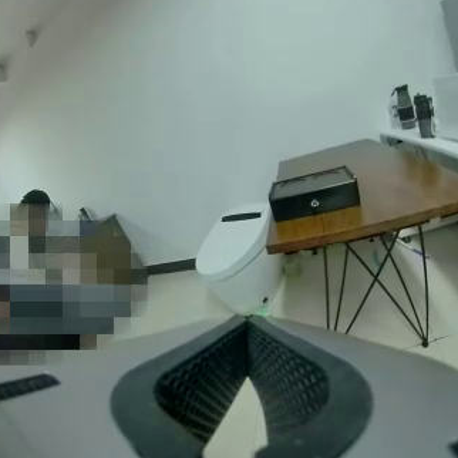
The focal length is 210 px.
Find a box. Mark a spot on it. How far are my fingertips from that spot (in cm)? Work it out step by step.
Where the fingertips would meet: at (233, 315), depth ≈ 10.7 cm
Box: at (312, 195), depth ≈ 55.7 cm
Forward = object depth − fingertip depth = 55.7 − 10.7 = 45.0 cm
Right of the fingertips ≈ 18.2 cm
Down from the fingertips ≈ -10.4 cm
Distance = √(forward² + right² + down²) = √(45.0² + 18.2² + (-10.4)²) = 49.6 cm
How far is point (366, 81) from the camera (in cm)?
107.3
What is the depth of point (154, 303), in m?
1.67
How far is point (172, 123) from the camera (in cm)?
140.5
